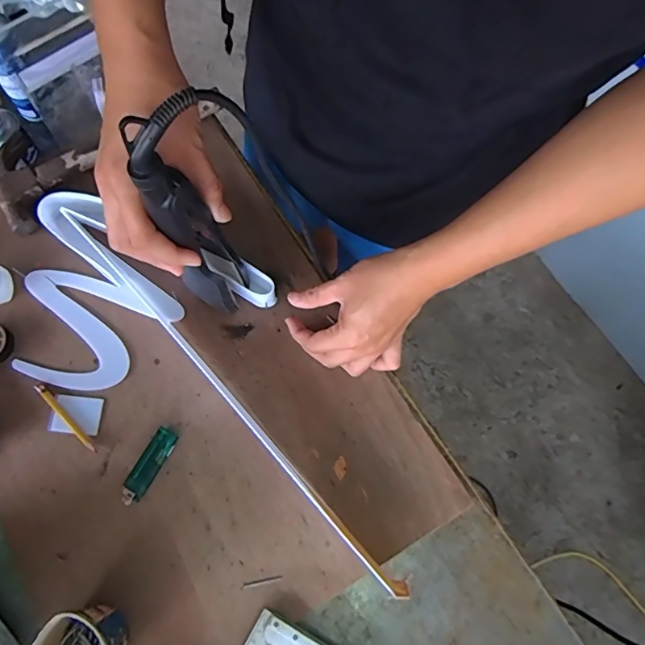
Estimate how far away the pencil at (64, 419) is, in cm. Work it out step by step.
Opposite edges: (37, 384), (93, 451)
Actual size across the line of sight ≈ 9.2 cm
Size in pixels = √((93 - 37)² + (451 - 384)²) = 87 px
Focal length ≈ 490 px
Depth = focal length · actual size / size in pixels = 490 · 9.2 / 87 = 51.8 cm
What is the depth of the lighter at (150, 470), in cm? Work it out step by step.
Opposite edges: (173, 428), (124, 503)
Actual size across the line of sight ≈ 9.1 cm
Size in pixels = √((173 - 124)² + (503 - 428)²) = 90 px
Depth = focal length · actual size / size in pixels = 490 · 9.1 / 90 = 49.5 cm
